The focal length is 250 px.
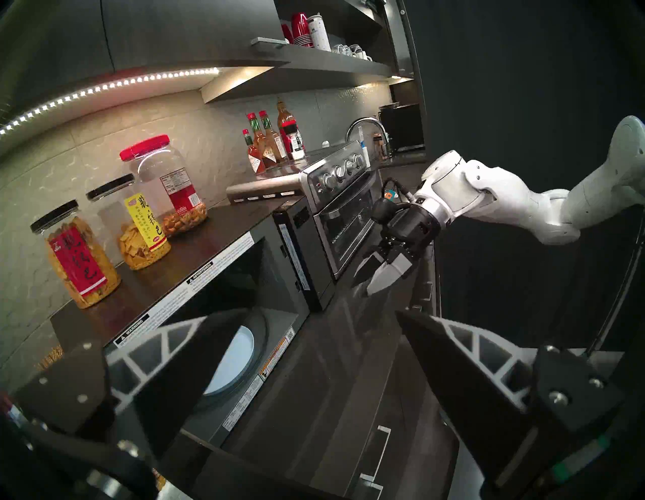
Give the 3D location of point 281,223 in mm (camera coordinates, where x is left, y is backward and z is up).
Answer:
(83, -523, 54)

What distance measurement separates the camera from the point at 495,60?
554 mm

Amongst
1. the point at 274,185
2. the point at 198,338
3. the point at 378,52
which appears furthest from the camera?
the point at 378,52

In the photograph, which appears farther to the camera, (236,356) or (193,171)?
(193,171)

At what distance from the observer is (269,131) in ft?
2.514

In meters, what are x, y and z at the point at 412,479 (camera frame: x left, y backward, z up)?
(-0.380, -0.831, -0.957)

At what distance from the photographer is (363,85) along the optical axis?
1.900 m

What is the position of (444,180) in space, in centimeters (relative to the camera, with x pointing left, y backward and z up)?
(-20.7, -39.5, 11.5)

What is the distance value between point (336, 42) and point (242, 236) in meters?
1.713

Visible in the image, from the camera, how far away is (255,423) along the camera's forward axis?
0.430 m

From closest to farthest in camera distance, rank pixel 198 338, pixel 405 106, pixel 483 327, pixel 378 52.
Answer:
pixel 198 338, pixel 483 327, pixel 378 52, pixel 405 106

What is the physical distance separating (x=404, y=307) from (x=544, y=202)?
0.370 meters

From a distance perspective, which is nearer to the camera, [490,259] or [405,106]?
[490,259]

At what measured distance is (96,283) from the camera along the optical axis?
1.184 ft

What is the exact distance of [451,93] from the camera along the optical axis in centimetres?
66.3

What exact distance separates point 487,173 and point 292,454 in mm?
572

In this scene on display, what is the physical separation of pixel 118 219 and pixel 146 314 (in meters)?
0.240

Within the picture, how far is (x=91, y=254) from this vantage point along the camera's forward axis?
1.168ft

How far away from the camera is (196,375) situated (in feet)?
0.264

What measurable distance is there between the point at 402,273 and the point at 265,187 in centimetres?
45.1

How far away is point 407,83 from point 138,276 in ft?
10.739

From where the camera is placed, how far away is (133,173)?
49.8 centimetres

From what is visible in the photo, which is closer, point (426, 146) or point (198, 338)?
point (198, 338)
